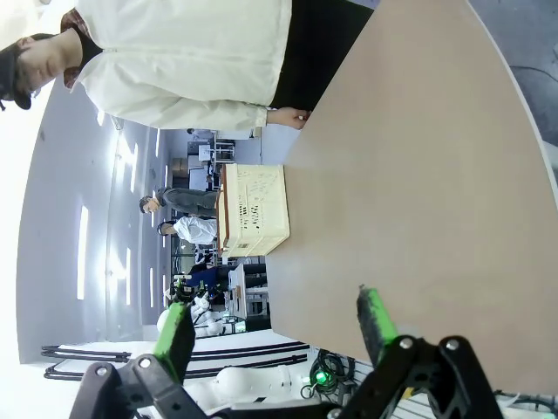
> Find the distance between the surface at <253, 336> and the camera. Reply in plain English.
From the lens, the surface at <253, 336> is about 2197 millimeters away.
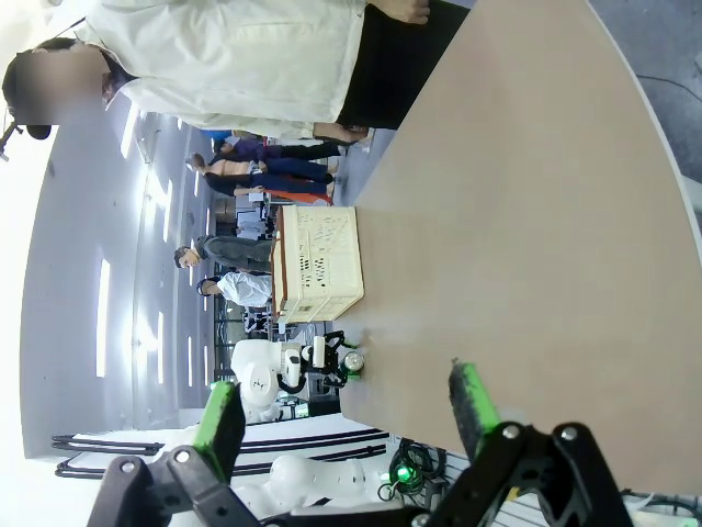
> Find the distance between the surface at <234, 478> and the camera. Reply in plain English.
From the lens, the surface at <234, 478> is about 1576 millimeters away.
